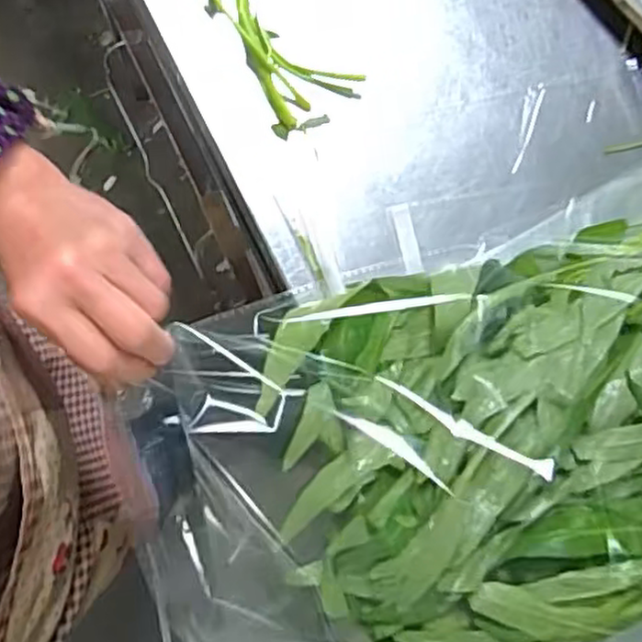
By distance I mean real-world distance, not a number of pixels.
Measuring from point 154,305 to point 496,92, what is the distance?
0.309 meters

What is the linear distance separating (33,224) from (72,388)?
15.67 inches

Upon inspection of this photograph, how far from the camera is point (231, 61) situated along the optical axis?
0.611m

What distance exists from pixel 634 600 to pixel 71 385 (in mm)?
496

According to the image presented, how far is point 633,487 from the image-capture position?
0.426 meters

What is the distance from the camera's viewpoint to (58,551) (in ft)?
1.771

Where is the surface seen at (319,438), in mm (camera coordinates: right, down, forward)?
(-6, 58, 422)

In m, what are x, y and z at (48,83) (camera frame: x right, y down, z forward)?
(-0.508, -0.438, 1.161)

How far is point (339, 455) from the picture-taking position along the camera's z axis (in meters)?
0.421

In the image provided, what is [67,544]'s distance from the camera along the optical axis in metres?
0.553

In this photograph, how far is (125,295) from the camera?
13.41 inches

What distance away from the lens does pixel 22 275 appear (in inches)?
12.63

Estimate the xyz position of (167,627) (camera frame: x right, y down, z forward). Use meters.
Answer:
(-0.248, 0.438, 1.183)

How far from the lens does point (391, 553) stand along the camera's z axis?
1.328 ft

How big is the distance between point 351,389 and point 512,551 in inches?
4.28

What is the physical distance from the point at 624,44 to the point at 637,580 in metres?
0.349

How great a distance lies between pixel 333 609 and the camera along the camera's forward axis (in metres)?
0.422

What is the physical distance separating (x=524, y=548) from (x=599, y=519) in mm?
41
